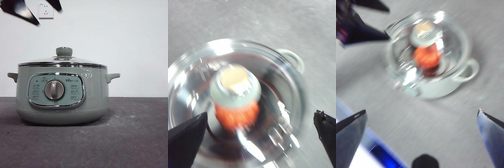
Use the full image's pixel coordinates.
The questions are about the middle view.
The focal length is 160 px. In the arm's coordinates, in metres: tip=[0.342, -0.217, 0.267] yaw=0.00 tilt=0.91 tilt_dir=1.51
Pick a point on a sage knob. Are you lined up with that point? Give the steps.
Sage knob: pixel (235, 85)
Spot straight below the gripper: (252, 157)
Gap right in the image ≈ -0.031 m
Gap up in the image ≈ 0.063 m
Image right, in the arm's axes = (cos(yaw), sin(yaw)) = (cos(0.00), sin(0.00)) = (1.000, 0.000)
Image up, in the arm's axes = (-sin(yaw), cos(yaw)) = (0.000, 1.000)
Move = gap right × image right + gap up × image up = -0.031 × (1.000, 0.000) + 0.063 × (0.000, 1.000) = (-0.031, 0.063) m
New position = tip + move = (0.342, -0.217) + (-0.031, 0.063) = (0.311, -0.154) m
Distance to move = √((-0.031)² + 0.063²) = 0.070 m
Lined up (within 0.02 m)? 0.070 ≥ 0.02, so no
